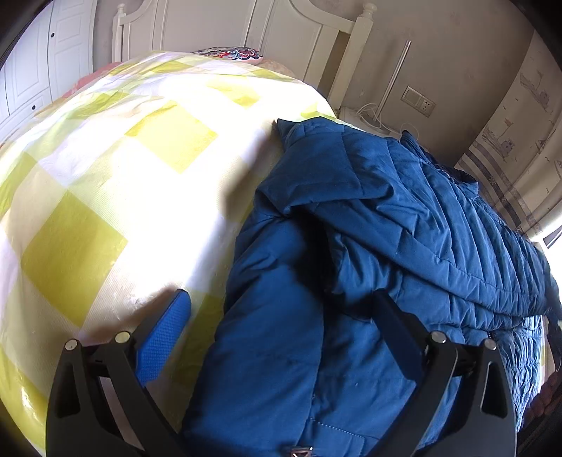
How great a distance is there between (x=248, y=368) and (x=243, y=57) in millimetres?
846

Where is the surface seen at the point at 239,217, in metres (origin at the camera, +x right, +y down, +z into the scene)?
(-0.029, -0.010, 0.152)

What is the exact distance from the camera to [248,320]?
0.293 feet

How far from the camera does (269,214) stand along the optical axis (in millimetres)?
123

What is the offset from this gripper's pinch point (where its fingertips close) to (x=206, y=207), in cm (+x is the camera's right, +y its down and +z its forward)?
(-4.8, -5.1, 0.5)

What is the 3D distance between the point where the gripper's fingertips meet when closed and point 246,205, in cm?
6.7

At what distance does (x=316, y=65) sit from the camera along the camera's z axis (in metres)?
0.738

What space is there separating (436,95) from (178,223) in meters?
1.167

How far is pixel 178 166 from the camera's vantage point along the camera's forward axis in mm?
129

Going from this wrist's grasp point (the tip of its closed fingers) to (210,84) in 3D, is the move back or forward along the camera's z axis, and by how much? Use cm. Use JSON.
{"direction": "forward", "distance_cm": 5.6}

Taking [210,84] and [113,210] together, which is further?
[210,84]

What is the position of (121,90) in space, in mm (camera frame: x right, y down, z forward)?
(-185, -165, 157)

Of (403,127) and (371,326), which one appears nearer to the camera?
(371,326)

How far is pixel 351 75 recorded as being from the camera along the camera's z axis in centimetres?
73.1

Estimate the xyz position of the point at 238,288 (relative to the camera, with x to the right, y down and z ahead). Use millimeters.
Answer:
(-20, 28, 102)

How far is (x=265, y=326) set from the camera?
91mm

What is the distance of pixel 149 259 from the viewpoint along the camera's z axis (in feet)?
0.331

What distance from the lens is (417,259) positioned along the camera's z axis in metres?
0.103

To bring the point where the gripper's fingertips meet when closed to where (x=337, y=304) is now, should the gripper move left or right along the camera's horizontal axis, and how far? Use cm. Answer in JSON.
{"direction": "right", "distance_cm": 2.9}

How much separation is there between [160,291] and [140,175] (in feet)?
0.231

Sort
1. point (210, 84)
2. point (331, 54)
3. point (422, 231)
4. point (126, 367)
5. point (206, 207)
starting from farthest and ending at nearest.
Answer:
point (331, 54) > point (210, 84) > point (206, 207) > point (422, 231) > point (126, 367)

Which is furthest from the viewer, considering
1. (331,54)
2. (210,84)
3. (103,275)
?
(331,54)

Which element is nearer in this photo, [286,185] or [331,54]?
[286,185]

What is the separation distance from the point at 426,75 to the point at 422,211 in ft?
3.411

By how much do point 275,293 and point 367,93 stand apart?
1.043m

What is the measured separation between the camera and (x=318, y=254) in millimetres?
118

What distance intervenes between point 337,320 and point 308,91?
1.091 ft
